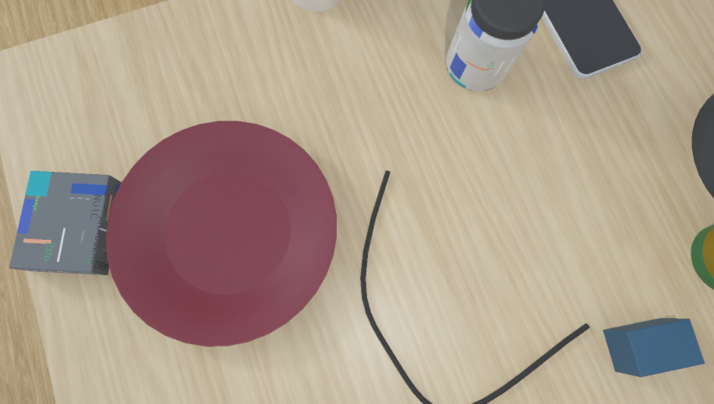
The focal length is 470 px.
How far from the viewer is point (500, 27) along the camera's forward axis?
1.221 ft

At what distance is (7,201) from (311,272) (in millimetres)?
1197

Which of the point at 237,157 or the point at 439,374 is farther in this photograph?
the point at 237,157

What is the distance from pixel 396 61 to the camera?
479 mm

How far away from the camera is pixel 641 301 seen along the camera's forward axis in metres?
0.429

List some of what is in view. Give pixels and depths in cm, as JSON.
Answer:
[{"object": "block", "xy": [653, 347], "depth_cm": 38.3}, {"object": "box", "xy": [65, 223], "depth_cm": 40.3}, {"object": "plate", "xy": [221, 233], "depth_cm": 43.0}]

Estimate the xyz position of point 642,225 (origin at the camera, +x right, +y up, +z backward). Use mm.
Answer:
(271, -23, -446)

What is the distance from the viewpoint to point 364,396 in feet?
1.327

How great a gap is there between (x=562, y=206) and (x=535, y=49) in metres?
0.167

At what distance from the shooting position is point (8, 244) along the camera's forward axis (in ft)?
3.947

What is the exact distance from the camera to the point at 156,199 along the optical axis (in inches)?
16.90

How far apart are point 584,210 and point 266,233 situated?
0.986 ft

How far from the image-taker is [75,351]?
407 mm

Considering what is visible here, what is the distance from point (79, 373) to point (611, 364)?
0.463 meters

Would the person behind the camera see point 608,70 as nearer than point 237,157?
No

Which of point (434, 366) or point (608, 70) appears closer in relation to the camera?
point (434, 366)

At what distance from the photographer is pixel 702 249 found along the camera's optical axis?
426 mm

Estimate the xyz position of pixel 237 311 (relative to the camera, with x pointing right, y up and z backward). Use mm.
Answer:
(-104, -95, -407)
